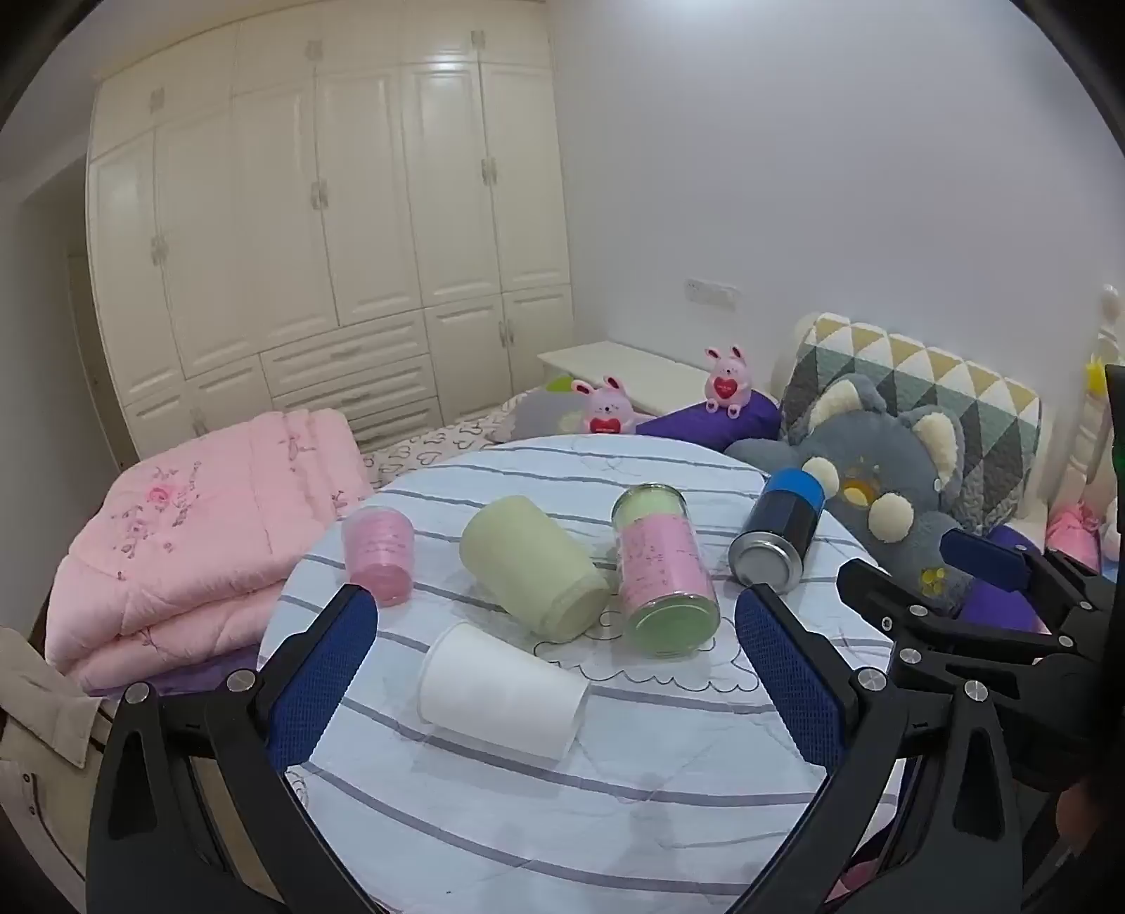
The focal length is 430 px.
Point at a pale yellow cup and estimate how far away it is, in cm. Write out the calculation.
Pixel: (529, 563)
Edge pixels: (478, 512), (590, 624)
Span in the image = √((590 - 478)² + (624 - 512)²) = 158 px
True span ≈ 11.9 cm
Distance from the camera = focal length × true span / span in the image = 430 × 11.9 / 158 = 32.4 cm
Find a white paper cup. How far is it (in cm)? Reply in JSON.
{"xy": [486, 690], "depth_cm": 20.9}
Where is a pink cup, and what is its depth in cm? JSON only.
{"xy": [377, 534], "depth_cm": 33.9}
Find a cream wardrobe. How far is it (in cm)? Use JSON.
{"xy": [325, 195], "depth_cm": 141.4}
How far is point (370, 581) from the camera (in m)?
0.319
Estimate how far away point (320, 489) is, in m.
0.946
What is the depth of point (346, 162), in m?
1.388
